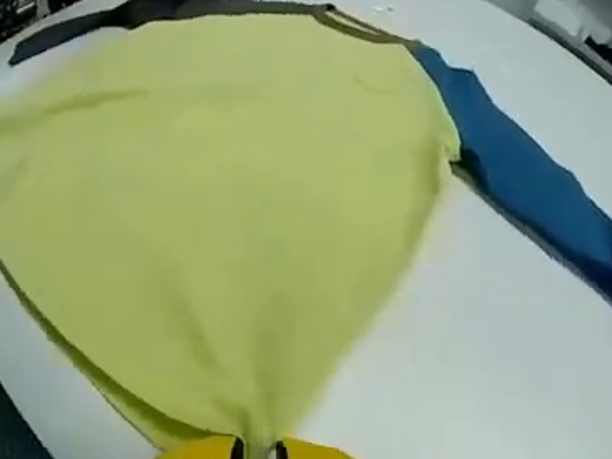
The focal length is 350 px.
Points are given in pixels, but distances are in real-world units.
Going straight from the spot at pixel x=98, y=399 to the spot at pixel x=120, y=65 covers 11 inches.
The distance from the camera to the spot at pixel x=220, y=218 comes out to 7 inches.
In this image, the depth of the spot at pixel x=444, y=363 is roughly 6 inches.
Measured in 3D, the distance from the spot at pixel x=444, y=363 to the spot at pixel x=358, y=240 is 3 inches.
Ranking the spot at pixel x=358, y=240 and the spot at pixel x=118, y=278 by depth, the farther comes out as the spot at pixel x=358, y=240.
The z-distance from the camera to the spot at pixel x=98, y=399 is 5 inches.
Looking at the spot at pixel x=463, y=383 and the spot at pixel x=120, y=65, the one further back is the spot at pixel x=120, y=65.
